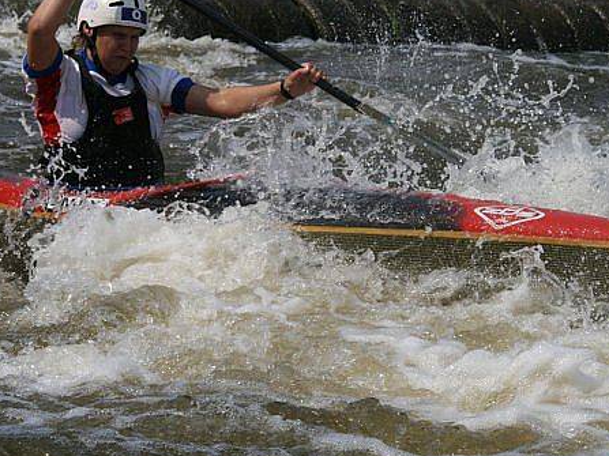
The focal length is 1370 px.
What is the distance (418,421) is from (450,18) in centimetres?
844

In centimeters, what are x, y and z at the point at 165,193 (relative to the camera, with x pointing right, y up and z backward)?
(-53, 13, -527)

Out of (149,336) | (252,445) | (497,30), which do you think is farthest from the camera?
(497,30)

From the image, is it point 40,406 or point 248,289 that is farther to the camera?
point 248,289

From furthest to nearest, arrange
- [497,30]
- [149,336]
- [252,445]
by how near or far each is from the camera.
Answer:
[497,30] → [149,336] → [252,445]

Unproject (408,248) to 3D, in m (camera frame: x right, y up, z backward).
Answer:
(0.37, -0.07, -4.94)

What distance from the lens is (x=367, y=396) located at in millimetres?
4231

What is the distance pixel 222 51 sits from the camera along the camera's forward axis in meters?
10.9

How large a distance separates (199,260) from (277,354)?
77 centimetres

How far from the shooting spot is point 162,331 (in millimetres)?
4691

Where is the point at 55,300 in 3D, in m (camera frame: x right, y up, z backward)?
(-0.90, -0.26, -5.00)

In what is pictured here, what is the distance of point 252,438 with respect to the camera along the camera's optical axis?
3.87 metres

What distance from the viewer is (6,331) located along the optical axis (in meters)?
4.71

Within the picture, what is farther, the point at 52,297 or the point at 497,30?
the point at 497,30

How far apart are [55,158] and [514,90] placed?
5582 mm

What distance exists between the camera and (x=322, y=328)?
476 cm

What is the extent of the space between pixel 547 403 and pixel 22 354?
1.68 meters

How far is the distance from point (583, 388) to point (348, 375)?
0.74m

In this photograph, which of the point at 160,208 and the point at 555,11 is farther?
the point at 555,11

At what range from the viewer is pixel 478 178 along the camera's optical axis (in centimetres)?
655

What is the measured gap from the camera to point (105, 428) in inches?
154

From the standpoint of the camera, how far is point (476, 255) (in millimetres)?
4883

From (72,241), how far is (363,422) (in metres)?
1.68
